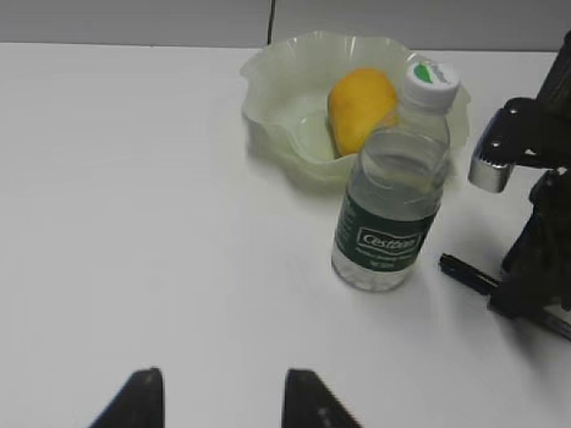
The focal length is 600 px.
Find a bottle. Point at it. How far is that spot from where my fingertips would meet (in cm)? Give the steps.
Where the fingertips would meet: at (220, 410), depth ≈ 12.0 cm
Bottle: at (397, 176), depth ≈ 37.9 cm
Forward = object depth - fingertip depth = 37.9 - 12.0 = 25.9 cm
Right of the fingertips ≈ 11.6 cm
Down from the fingertips ≈ -7.9 cm
Total distance = √(forward² + right² + down²) = √(25.9² + 11.6² + (-7.9)²) = 29.5 cm
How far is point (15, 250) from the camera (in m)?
0.471
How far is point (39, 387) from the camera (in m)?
0.391
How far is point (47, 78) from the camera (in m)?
0.638
